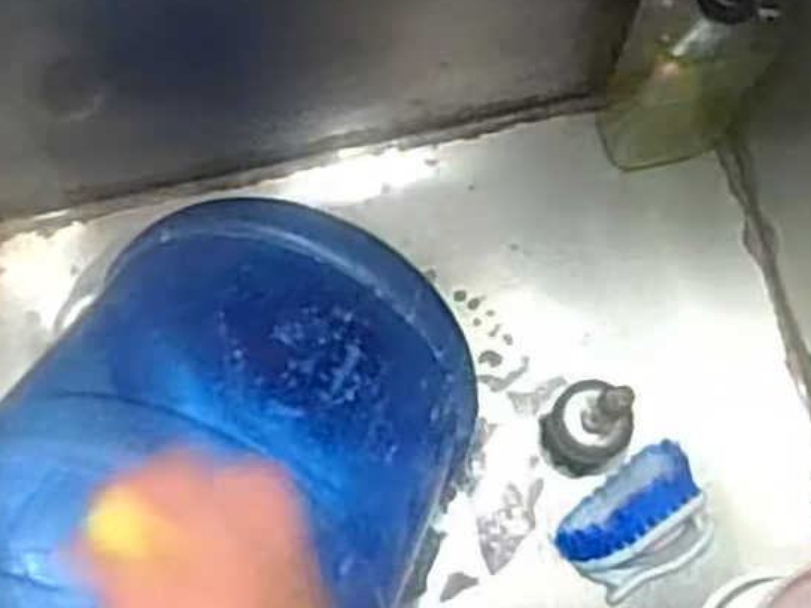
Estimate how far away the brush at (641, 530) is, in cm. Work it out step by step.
Opposite edges: (565, 561), (689, 459)
True size parallel to the image plane ≈ 11.3 cm
Apparent size = √((689 - 565)² + (561 - 459)²) = 161 px
Focal length ≈ 1150 px
Distance = focal length × true size / apparent size = 1150 × 11.3 / 161 = 80.7 cm
